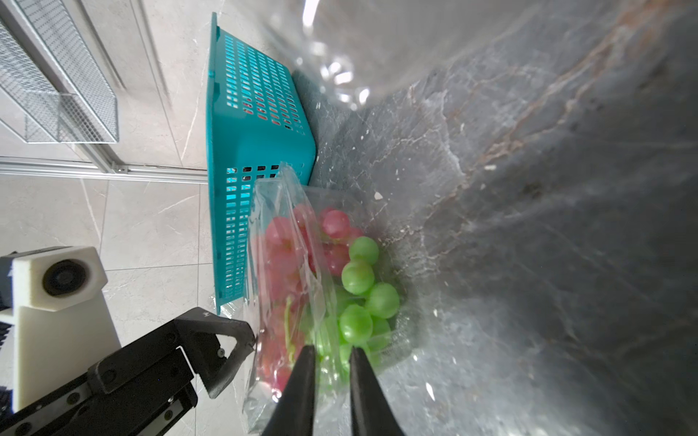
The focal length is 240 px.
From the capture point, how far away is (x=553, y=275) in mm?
78

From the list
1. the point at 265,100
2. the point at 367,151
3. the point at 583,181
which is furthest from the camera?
the point at 265,100

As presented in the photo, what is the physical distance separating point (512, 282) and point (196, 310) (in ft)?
0.715

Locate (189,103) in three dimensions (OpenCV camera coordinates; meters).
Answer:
(-0.334, -0.244, 0.557)

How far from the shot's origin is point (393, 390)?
72 mm

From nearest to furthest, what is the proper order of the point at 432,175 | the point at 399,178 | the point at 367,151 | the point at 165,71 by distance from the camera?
1. the point at 432,175
2. the point at 399,178
3. the point at 367,151
4. the point at 165,71

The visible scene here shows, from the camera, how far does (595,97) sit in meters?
0.069

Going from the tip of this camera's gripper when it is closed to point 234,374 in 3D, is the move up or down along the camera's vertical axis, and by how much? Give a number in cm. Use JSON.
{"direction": "down", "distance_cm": 6.1}

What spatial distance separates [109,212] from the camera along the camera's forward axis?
0.720 meters

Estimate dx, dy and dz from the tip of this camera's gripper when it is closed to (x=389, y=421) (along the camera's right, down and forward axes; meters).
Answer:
(0.012, -0.007, -0.039)

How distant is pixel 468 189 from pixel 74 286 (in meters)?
0.226

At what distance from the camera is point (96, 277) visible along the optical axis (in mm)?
157

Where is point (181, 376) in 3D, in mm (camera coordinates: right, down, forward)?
(-119, 113, 188)

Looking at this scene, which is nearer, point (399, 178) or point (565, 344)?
point (565, 344)

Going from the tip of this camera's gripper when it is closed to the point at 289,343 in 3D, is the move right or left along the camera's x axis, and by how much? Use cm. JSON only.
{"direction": "left", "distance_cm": 2.7}

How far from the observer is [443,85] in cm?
11.7

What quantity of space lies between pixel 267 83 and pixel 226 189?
13.2 cm

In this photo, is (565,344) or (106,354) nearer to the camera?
(565,344)

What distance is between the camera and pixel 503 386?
9.2 cm

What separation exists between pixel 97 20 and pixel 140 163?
45.3 centimetres

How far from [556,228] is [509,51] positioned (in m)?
0.062

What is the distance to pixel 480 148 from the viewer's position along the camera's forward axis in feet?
0.330

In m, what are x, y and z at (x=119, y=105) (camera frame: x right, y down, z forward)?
(-0.475, -0.231, 0.537)

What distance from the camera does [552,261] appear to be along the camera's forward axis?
0.079 m

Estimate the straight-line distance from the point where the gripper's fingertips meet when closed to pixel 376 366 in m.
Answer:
0.059

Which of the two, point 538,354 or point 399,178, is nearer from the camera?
point 538,354

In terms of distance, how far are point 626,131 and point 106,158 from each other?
953mm
